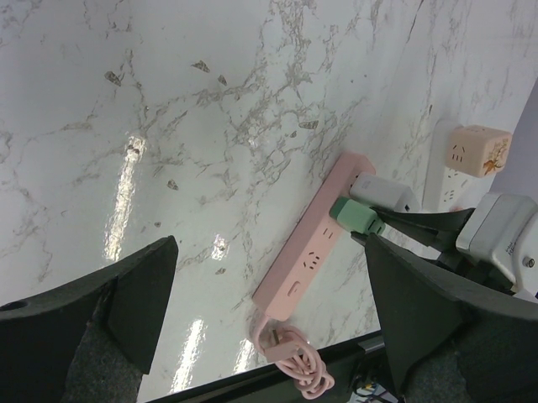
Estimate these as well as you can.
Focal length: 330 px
Increasing the gripper's distance from the green plug requires a lateral move to the left.
Keeping the gripper fixed, to line up with it the white adapter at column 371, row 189 would have to be pushed in this view to the left.
Relative to the pink power strip, the gripper is on the left.
